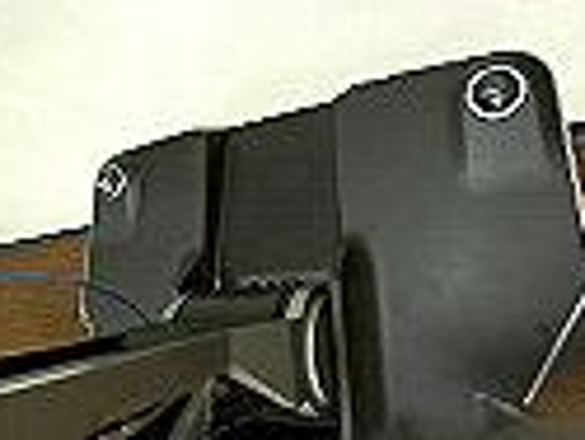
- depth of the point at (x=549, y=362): 37 cm
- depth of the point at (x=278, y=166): 59 cm
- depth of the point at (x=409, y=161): 46 cm
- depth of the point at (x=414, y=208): 45 cm
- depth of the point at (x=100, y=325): 62 cm
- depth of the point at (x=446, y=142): 45 cm
